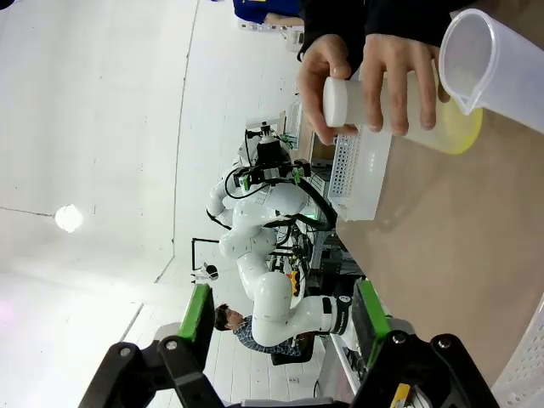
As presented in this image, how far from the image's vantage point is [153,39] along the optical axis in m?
3.48

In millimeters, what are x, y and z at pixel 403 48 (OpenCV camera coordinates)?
(135, -168, 271)

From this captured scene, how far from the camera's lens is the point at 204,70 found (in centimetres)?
371.5

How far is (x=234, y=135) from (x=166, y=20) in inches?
74.99

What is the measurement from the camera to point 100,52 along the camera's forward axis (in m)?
3.42

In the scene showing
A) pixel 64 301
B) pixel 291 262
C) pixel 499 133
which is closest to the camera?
pixel 499 133

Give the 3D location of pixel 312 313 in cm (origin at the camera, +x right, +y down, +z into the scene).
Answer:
(11.6, 31.3, 88.4)

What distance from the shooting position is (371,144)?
25.92 inches

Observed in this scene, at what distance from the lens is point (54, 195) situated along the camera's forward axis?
12.732 feet

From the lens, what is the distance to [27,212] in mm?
3813

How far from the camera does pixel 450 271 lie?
0.41m

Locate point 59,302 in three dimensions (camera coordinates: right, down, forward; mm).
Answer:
(-2508, 1091, 2873)

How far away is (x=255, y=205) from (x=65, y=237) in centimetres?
457.5

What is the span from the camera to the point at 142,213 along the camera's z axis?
418.7 centimetres

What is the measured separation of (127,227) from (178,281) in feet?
3.82

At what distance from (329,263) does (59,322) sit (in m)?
2.88

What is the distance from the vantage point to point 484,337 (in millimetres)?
304

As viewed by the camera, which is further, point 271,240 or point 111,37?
point 111,37

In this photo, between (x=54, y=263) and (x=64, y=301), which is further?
(x=54, y=263)

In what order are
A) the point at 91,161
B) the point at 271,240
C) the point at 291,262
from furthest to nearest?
the point at 91,161 → the point at 291,262 → the point at 271,240

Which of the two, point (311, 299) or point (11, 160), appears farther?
point (11, 160)

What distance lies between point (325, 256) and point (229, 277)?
87.23 inches

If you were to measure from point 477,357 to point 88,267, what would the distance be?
14.711ft
